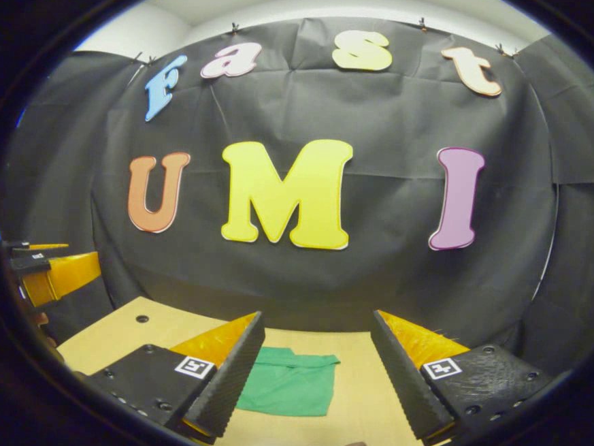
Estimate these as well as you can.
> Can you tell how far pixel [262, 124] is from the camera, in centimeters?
56.1 centimeters
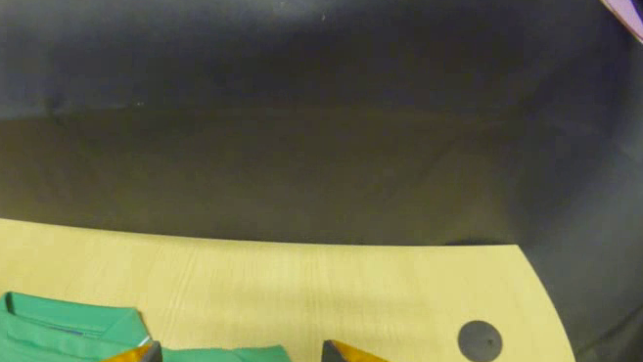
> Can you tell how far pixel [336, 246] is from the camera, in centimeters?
33.2 centimeters
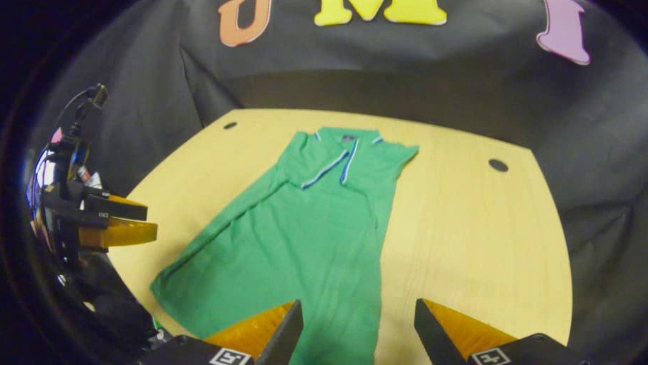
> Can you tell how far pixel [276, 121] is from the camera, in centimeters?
71.8 centimeters
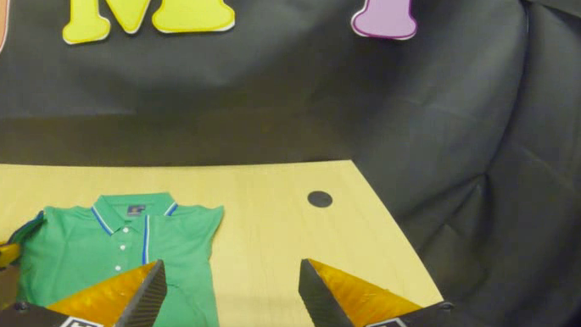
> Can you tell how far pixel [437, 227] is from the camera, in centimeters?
75.2 centimeters
